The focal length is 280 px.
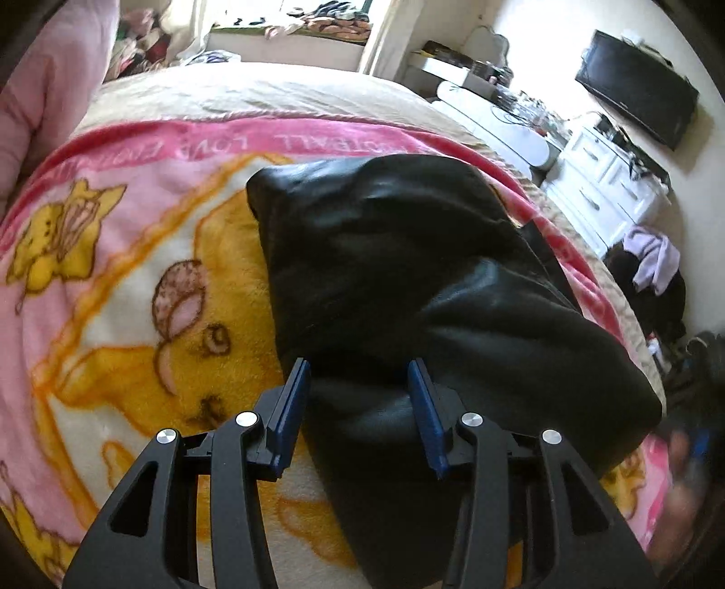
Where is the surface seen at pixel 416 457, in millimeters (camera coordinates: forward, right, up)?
(101, 23, -66)

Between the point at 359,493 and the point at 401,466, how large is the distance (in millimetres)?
25

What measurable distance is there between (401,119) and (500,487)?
78.2 cm

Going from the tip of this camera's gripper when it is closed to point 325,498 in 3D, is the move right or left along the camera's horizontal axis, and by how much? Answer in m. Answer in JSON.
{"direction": "left", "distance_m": 0.020}

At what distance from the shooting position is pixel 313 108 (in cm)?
53.0

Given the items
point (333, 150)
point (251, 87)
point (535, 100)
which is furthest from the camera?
point (535, 100)

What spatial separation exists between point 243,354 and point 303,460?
0.079 meters

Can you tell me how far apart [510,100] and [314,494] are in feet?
7.457

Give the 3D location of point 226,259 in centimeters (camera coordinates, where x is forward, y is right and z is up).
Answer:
(21.5, -11.3, 3.3)

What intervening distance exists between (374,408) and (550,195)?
1.545 m

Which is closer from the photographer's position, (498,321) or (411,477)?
(411,477)

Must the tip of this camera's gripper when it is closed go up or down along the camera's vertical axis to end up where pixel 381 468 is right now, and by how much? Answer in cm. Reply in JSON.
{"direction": "down", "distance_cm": 3.9}

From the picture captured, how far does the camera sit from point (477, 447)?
6.5cm

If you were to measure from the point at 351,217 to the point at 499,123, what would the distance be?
1.686 metres

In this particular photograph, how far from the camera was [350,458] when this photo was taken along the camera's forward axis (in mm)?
110

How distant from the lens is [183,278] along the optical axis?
19.2 cm

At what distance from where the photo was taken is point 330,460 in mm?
114

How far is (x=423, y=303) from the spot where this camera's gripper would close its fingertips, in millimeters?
45

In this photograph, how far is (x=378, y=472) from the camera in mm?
104

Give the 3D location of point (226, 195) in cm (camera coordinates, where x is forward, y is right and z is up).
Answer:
(26.3, -14.5, 11.0)

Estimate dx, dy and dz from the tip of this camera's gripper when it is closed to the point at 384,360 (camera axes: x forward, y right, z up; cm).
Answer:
(-0.4, 1.1, 0.6)

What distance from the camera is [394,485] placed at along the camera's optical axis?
0.101 meters

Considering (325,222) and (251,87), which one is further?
(251,87)

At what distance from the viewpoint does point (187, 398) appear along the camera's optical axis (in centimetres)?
14.2

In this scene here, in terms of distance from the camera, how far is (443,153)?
0.498 m

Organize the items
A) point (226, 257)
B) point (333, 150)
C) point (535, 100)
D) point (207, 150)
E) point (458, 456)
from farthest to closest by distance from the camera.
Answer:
point (535, 100)
point (333, 150)
point (207, 150)
point (226, 257)
point (458, 456)

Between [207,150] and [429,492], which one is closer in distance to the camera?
[429,492]
